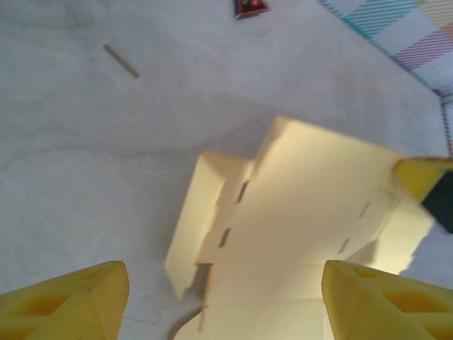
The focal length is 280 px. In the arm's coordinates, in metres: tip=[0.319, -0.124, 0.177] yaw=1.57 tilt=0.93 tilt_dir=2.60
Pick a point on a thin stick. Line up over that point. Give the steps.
Thin stick: pixel (122, 61)
Where the gripper would land: (110, 265)
Offset right in the image ≈ -0.012 m, ignoring height (the point only appears right of the landing spot because of the viewpoint)
Offset up in the image ≈ 0.179 m
Image right, in the arm's axes = (cos(yaw), sin(yaw)) = (cos(1.57), sin(1.57)) = (0.001, 1.000)
Image up, in the arm's axes = (-sin(yaw), cos(yaw)) = (-1.000, 0.001)
Move = offset right × image right + offset up × image up = -0.012 × (0.001, 1.000) + 0.179 × (-1.000, 0.001) = (-0.179, -0.012) m
Goal = tip + move = (0.319, -0.124) + (-0.179, -0.012) = (0.140, -0.136) m
Distance to move = √((-0.179)² + (-0.012)²) = 0.179 m
Lined up before moving (within 0.02 m)? 0.179 ≥ 0.02, so no
